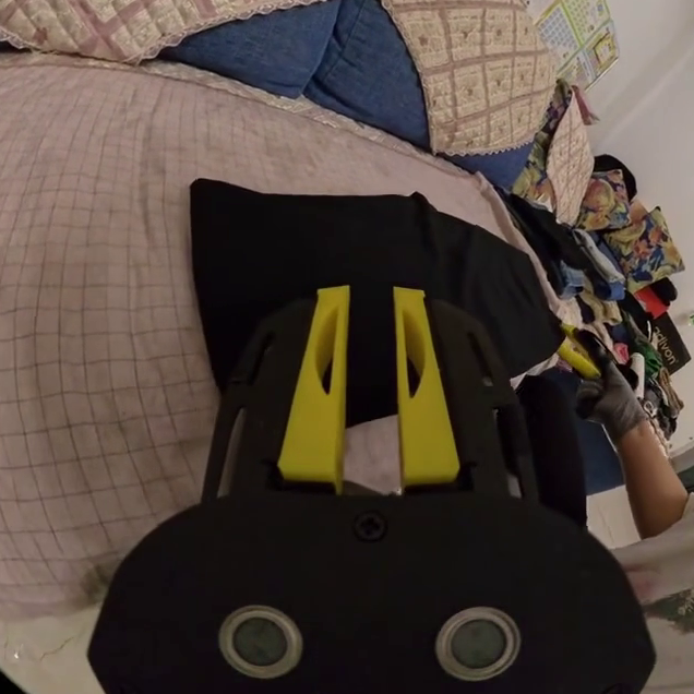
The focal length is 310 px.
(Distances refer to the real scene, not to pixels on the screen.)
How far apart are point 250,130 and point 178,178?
0.21 meters

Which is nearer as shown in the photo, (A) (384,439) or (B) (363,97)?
(A) (384,439)

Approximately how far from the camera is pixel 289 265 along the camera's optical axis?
1.157 feet

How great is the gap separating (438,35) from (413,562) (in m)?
1.10

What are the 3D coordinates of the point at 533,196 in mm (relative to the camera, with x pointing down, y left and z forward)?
(-833, -1077, 1430)

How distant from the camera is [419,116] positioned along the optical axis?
77.6 centimetres

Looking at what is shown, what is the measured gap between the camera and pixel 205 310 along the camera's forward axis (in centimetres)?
28.4

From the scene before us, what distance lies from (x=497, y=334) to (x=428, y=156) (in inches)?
29.95

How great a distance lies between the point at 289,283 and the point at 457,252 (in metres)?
0.39

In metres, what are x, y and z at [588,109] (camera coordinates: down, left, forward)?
(-1.495, -1.597, 1.218)

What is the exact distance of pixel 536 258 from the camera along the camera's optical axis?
93.1 cm

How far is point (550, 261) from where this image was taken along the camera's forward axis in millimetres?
924

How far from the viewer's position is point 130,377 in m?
0.23

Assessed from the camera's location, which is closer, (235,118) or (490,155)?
(235,118)

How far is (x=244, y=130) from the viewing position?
44.4 centimetres

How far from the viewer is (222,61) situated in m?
0.46

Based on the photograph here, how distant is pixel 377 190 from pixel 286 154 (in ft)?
0.71

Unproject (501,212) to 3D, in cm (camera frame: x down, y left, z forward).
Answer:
(-48.9, -58.0, 98.6)

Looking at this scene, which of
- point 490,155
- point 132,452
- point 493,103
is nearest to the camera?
point 132,452

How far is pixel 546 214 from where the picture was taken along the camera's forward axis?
107.8 cm

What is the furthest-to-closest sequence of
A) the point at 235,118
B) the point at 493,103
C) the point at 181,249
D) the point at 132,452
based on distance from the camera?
the point at 493,103 → the point at 235,118 → the point at 181,249 → the point at 132,452

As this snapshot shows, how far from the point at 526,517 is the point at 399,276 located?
435mm
